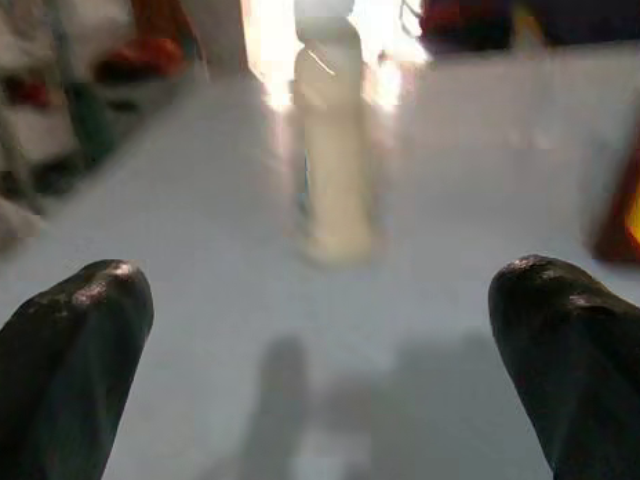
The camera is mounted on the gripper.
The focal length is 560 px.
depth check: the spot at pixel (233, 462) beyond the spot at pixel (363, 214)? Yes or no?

No.

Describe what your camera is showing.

It's a blurry view between two dark gripper fingers of a pale, upright bottle on a light grey tabletop, with bright light behind it and clutter in the background.

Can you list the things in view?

I can see two dark gripper fingers, a pale bottle on a light grey surface, a dark red and yellow object at the right edge, and some blurry clutter in the background.

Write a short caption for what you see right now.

A pale bottle stands on a light grey table ahead of an open gripper.

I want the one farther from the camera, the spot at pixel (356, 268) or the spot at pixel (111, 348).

The spot at pixel (356, 268).

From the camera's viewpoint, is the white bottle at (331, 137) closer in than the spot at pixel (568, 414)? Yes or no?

No.

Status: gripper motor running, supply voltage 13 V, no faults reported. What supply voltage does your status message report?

The supply voltage is reported as 13 V.

